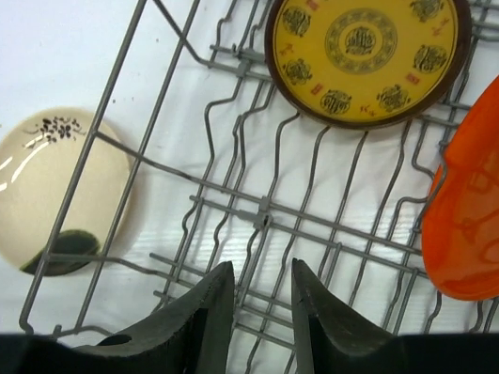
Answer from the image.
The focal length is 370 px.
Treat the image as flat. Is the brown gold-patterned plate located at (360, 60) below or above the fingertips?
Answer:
above
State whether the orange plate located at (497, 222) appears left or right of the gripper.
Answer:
right
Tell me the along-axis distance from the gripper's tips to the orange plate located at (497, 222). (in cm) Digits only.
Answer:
5.2
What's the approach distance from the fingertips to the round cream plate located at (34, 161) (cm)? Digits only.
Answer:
18.5
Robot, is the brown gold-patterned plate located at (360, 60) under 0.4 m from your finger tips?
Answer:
yes
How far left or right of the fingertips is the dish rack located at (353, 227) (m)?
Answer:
0.067 right
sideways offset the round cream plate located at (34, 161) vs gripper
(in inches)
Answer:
8.7 left
